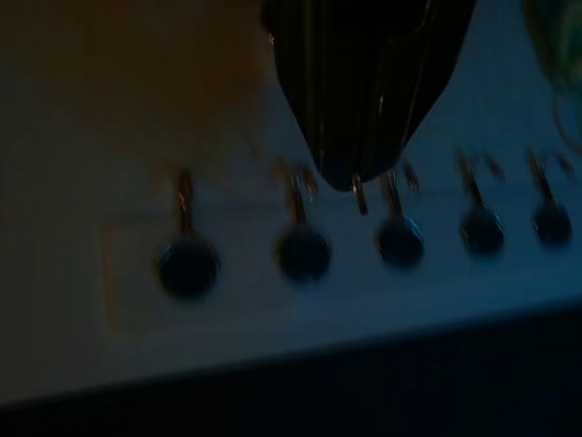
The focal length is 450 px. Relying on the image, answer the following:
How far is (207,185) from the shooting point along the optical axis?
0.511 feet

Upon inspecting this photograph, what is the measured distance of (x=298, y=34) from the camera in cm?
7.2

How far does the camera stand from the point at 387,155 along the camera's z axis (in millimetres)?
90

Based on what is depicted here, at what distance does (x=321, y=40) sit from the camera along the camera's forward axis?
0.230 ft

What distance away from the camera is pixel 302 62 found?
0.074 meters

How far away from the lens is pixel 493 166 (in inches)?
7.54
